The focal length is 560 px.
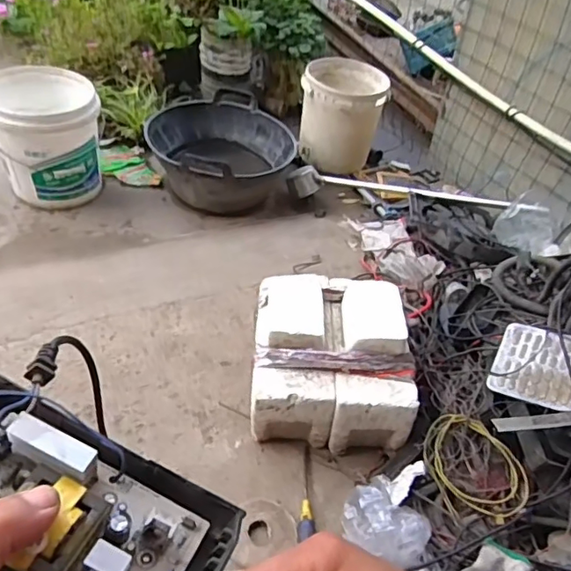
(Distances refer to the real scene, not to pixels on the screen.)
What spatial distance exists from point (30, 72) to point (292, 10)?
74.2cm

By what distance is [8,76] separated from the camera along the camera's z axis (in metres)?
1.36

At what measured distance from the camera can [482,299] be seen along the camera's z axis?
1053mm

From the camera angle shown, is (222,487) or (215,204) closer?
(222,487)

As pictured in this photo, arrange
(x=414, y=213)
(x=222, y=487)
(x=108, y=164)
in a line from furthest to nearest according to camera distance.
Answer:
(x=108, y=164)
(x=414, y=213)
(x=222, y=487)

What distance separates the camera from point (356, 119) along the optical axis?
1541 mm

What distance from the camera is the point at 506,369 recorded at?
0.82 metres

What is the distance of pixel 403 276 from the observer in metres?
1.18

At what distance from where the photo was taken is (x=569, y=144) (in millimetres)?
1138

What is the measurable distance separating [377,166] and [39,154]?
0.88 metres

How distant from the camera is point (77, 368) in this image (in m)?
0.98

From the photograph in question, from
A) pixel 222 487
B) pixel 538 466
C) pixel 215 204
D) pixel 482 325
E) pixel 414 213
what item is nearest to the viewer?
pixel 538 466

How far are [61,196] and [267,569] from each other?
1264 mm

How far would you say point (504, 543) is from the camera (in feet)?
2.42

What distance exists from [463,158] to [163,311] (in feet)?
2.76

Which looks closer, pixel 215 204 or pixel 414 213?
pixel 414 213

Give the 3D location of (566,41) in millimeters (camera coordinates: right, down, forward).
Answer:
(539, -458, 1121)

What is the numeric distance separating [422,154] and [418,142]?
4.0 centimetres

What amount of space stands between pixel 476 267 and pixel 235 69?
3.070 ft

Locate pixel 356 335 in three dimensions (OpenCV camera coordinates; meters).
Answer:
(0.115, 0.083, 0.887)

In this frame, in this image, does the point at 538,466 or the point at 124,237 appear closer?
the point at 538,466

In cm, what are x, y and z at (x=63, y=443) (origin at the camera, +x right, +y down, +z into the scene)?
(-10.8, 7.8, 27.0)

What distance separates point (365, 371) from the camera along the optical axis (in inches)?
33.17
